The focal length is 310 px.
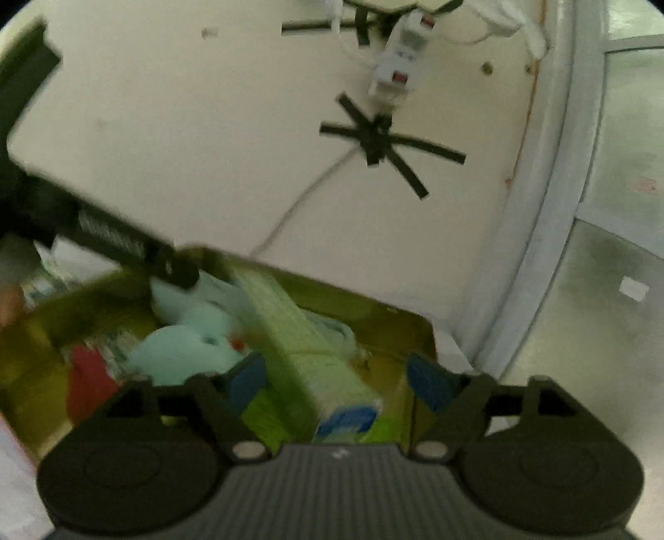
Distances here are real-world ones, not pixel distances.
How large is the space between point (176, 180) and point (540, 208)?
1.936ft

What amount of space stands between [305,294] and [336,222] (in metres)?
0.20

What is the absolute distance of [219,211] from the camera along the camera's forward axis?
0.45 meters

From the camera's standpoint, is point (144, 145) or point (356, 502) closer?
point (356, 502)

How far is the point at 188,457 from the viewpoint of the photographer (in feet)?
0.16

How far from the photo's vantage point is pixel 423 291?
1.760ft

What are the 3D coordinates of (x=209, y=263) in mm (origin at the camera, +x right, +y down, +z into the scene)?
(-146, -28, 324)

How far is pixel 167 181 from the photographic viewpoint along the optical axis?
1.361 ft

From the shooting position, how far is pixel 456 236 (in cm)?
49.7

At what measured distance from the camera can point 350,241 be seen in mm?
488

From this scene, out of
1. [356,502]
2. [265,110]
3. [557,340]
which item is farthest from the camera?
[265,110]

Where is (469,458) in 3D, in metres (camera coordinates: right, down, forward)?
(0.025, 0.033, 0.050)

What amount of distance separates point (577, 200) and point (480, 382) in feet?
1.31

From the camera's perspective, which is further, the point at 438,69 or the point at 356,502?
the point at 438,69

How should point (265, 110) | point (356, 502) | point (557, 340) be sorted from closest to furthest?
1. point (356, 502)
2. point (557, 340)
3. point (265, 110)

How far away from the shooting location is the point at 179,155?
1.315 feet

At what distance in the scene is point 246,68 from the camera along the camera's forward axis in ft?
1.17

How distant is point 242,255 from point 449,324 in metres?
0.39

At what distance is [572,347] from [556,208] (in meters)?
0.20

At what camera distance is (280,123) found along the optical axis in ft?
1.31

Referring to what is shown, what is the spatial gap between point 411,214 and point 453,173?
10.0 centimetres

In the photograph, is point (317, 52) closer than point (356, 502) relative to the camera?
No

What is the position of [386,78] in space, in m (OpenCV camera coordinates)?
(0.060, -0.273, 0.330)
